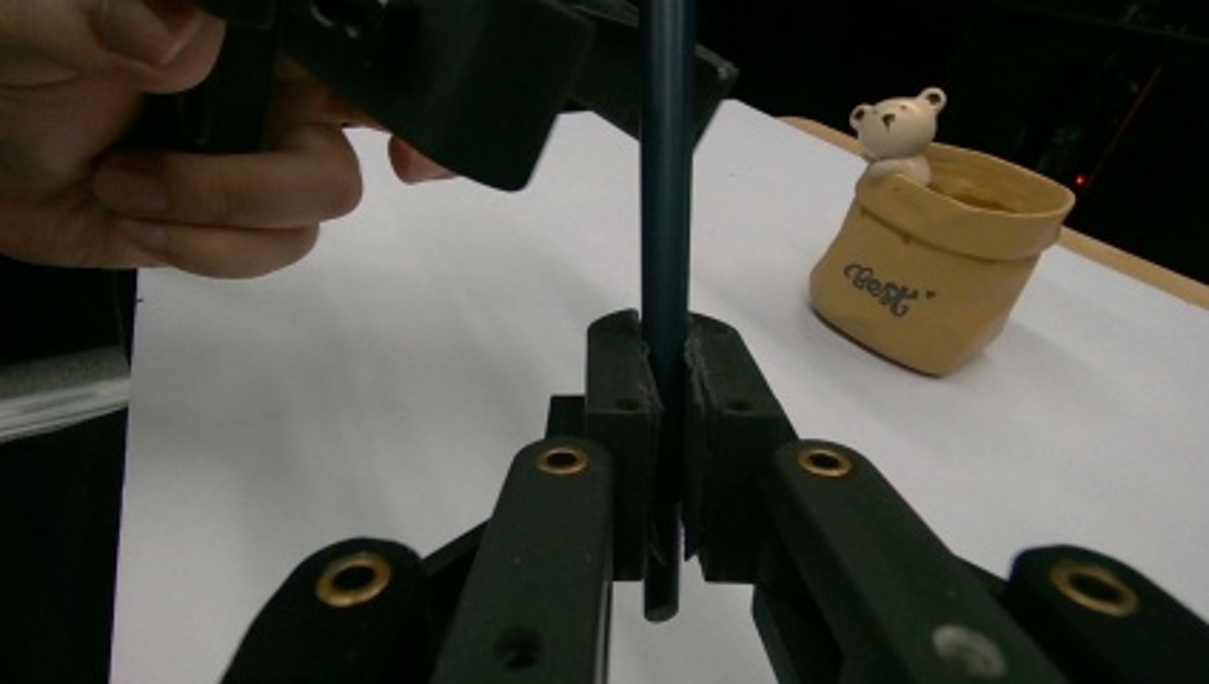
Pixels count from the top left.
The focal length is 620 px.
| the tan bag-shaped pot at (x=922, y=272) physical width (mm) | 73 |
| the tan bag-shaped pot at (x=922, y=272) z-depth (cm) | 24 |
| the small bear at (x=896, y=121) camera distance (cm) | 24 |
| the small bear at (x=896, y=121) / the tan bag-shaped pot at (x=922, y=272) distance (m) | 0.06 |
